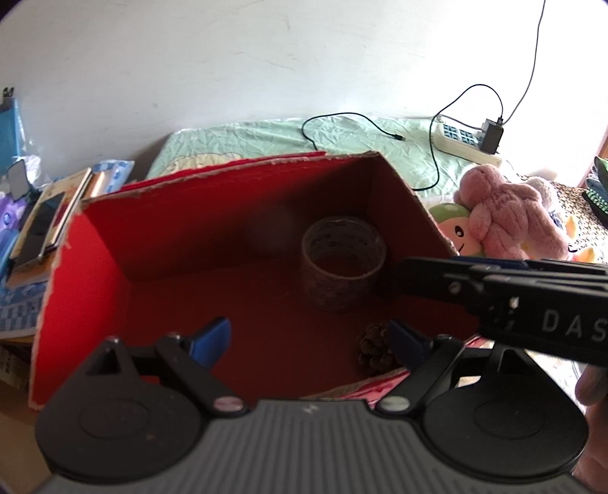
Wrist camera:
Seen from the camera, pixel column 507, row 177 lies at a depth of 49.5 centimeters.
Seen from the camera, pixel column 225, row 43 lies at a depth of 42.9 centimeters.
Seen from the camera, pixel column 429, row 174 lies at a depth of 46.5 centimeters.
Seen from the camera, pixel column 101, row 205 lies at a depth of 20.0 centimeters.
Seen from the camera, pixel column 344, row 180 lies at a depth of 26.4 centimeters.
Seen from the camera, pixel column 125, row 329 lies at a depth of 24.9 centimeters.
